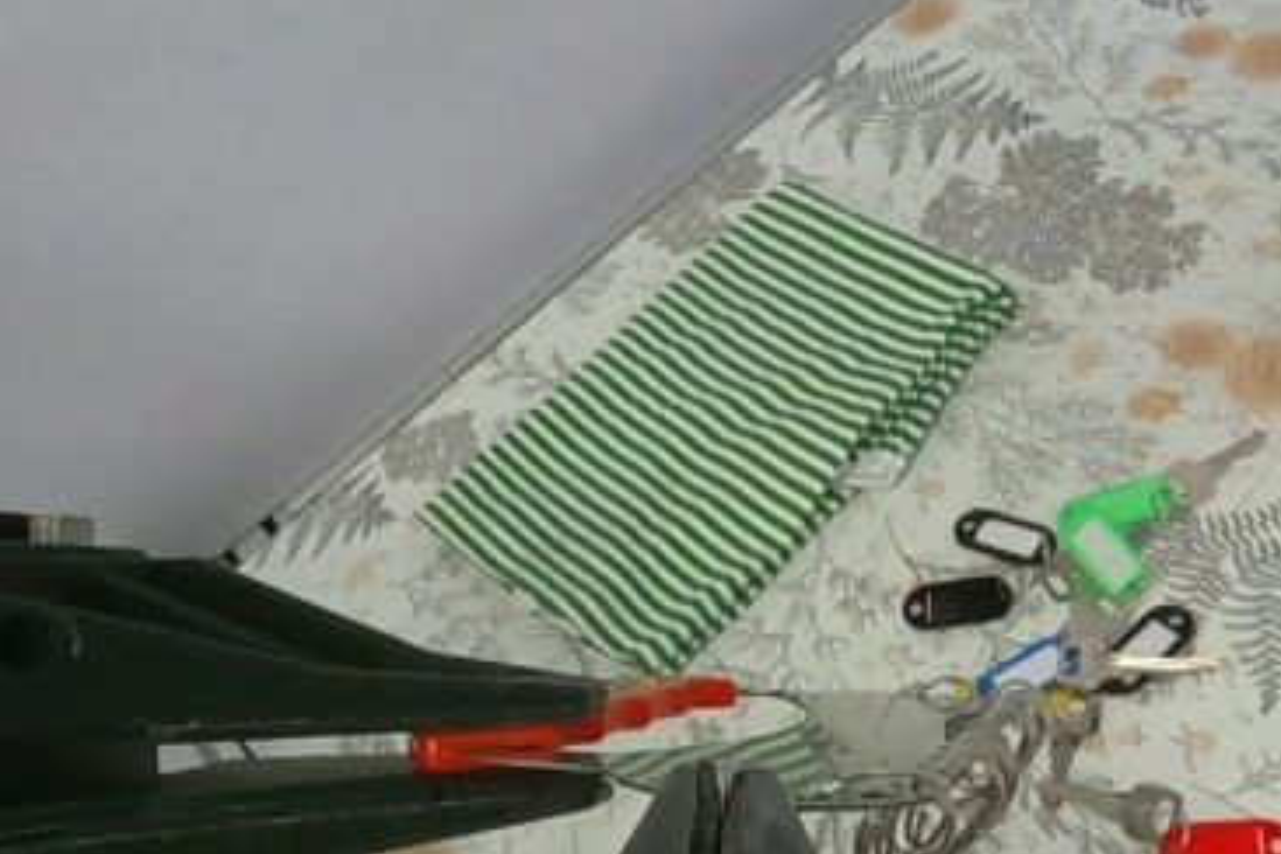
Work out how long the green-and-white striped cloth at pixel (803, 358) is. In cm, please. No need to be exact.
I make the green-and-white striped cloth at pixel (803, 358) about 27 centimeters.
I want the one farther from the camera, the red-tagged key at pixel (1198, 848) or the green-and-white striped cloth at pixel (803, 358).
the green-and-white striped cloth
